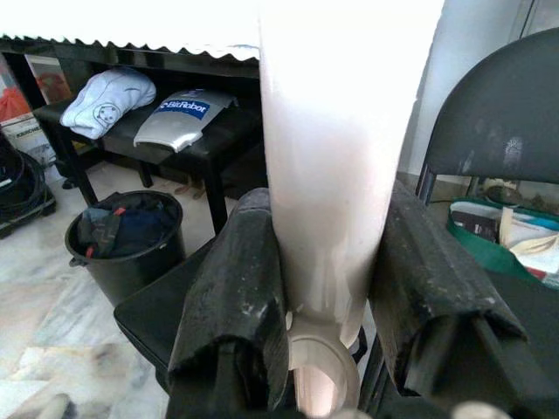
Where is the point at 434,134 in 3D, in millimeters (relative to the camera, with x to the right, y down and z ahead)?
(213, -98, 492)

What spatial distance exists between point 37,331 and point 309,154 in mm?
1223

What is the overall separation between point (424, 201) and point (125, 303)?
0.63 metres

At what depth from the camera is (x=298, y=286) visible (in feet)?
0.24

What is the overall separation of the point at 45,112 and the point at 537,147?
1.25 meters

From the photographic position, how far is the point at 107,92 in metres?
0.96

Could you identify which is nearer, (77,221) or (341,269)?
(341,269)

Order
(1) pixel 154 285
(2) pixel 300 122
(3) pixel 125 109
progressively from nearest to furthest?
(2) pixel 300 122
(1) pixel 154 285
(3) pixel 125 109

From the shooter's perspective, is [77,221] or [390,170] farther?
[77,221]

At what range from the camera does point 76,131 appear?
3.193ft

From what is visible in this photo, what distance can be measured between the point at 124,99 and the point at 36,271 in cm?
68.3

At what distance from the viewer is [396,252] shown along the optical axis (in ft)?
0.21

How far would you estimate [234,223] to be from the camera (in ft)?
0.23

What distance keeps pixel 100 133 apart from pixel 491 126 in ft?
2.93

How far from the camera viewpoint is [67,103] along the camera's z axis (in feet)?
3.70

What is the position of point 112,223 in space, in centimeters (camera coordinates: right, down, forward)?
(-43.4, 4.8, 90.1)

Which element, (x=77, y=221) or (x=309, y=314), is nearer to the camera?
(x=309, y=314)

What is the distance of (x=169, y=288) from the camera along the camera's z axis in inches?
30.94

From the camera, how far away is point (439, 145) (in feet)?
1.60

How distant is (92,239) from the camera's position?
0.88m

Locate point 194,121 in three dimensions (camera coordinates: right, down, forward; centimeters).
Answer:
(-21.1, -20.3, 85.5)

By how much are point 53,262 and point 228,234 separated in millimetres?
1395

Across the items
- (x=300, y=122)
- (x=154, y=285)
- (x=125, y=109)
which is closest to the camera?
(x=300, y=122)
